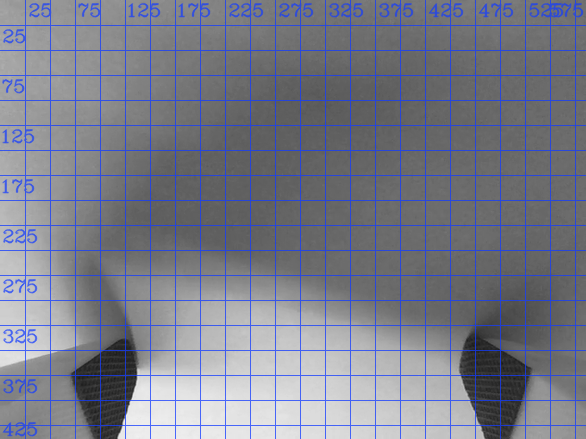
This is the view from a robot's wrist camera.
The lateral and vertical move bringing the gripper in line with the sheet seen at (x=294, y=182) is 0.1 cm to the left and 4.6 cm up.
